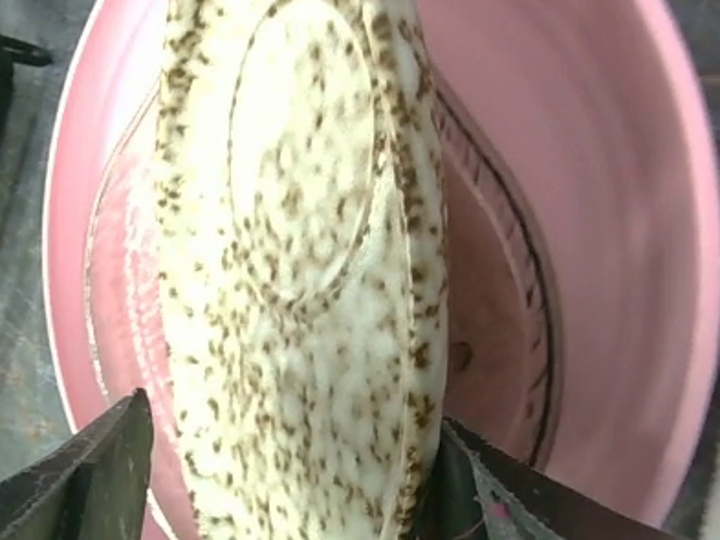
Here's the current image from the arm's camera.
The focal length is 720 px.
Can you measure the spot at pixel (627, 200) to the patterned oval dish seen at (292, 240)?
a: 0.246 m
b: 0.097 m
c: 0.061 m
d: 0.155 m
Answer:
c
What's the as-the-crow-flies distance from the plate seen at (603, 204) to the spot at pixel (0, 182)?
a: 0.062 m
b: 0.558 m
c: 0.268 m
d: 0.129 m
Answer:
c
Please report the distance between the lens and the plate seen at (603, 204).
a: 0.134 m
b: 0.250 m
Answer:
a
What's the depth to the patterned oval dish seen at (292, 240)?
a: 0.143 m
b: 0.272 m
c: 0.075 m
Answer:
a
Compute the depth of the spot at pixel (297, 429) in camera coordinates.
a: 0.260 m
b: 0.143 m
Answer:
b
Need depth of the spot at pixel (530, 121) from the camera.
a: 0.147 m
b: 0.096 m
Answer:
a
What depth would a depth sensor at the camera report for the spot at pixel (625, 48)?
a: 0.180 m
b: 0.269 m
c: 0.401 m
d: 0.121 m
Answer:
d
